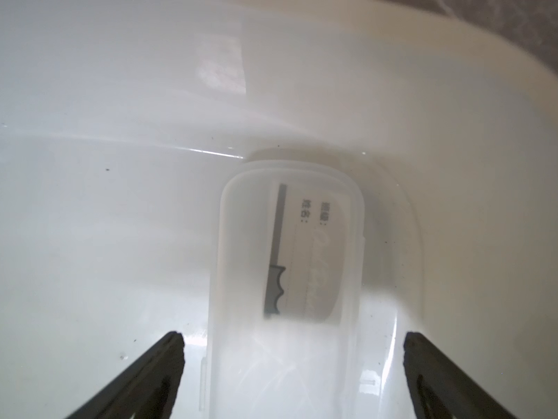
[INFO] the translucent white pencil case near (285, 290) distance from the spot at pixel (160, 162): 4 inches
[INFO] the translucent white pencil case near (285, 290) distance from viewpoint: 5 inches
[INFO] distance camera to the spot at pixel (133, 302): 5 inches
[INFO] sensor-to-spot at pixel (122, 238) distance: 5 inches
[INFO] the spot at pixel (47, 267) camera range: 5 inches
[INFO] the spot at pixel (223, 297) z-depth: 5 inches
